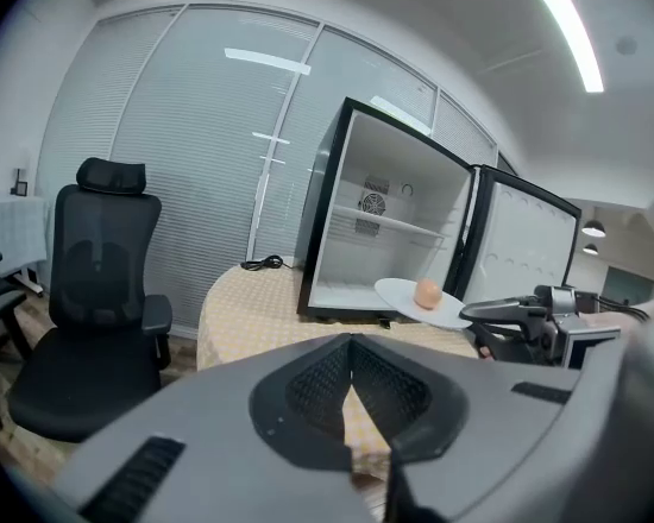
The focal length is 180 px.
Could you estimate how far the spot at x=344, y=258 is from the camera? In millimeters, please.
597 mm
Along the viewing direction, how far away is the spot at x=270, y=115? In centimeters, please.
85 cm
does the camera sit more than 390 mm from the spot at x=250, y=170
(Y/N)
Y
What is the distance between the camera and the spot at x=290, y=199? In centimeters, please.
104 cm
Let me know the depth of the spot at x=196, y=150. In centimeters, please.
81 cm
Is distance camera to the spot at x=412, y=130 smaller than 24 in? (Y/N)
Y
